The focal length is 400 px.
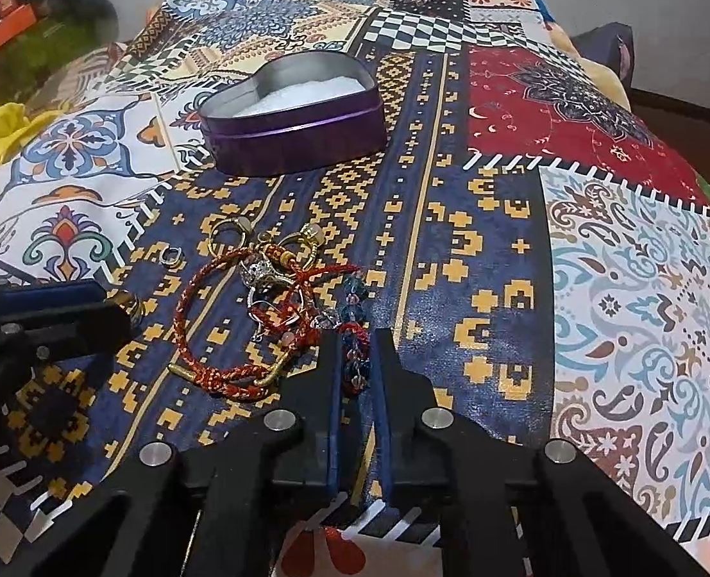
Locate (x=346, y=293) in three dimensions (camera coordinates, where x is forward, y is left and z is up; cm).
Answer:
(14.0, 0.3, -0.2)

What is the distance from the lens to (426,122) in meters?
0.206

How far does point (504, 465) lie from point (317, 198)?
0.136 m

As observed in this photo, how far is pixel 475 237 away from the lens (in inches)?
5.63

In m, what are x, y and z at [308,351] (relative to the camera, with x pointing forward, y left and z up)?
(0.129, 0.015, -0.021)

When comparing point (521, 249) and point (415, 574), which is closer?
point (415, 574)

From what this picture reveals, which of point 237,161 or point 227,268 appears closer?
point 227,268

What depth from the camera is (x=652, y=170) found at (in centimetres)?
16.9

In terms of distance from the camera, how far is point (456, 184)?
0.543 ft

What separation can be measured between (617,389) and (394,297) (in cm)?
8.2

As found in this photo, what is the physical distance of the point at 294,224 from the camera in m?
0.168

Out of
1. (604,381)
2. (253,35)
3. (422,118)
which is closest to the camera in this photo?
(604,381)

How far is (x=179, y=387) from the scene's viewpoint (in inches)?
4.69

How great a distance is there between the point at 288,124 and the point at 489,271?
11.1cm

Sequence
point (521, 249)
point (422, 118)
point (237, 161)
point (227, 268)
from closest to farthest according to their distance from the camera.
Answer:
point (521, 249) → point (227, 268) → point (237, 161) → point (422, 118)

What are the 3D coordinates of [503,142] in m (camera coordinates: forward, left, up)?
(0.182, -0.076, 0.073)

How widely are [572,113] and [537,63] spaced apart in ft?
0.304

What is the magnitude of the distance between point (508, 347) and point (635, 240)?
0.079 meters

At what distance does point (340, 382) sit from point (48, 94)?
1.306 metres

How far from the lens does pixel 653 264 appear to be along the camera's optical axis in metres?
0.126

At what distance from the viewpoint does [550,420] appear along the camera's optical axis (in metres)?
0.101

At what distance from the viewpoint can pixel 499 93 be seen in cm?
21.5

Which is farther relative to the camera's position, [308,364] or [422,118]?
[422,118]
